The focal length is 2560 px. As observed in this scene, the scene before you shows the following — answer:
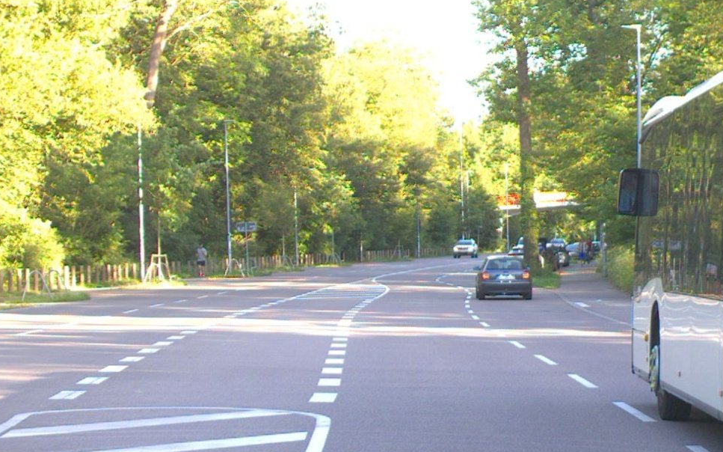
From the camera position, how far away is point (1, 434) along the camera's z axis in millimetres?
20428

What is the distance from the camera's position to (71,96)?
261 ft

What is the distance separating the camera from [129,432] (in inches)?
816

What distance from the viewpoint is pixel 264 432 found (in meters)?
20.9

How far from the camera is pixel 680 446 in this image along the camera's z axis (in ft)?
65.4

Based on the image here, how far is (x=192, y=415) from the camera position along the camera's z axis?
74.8 feet

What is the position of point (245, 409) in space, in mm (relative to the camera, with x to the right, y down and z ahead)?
(-1073, 1686, 23760)

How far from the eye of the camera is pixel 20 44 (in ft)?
264

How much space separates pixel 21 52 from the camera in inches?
3156

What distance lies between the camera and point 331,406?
2413 cm

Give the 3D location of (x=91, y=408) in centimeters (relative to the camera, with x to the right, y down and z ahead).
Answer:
(-251, 169, 2391)
